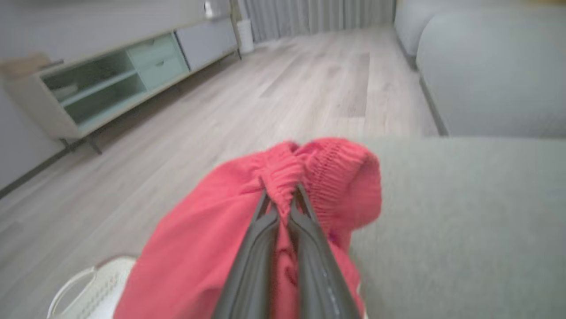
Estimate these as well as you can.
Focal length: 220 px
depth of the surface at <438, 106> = 30 in
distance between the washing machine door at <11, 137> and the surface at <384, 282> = no washing machine door visible
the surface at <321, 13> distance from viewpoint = 117 in
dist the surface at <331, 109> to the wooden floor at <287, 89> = 20 in
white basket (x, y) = <83, 288>
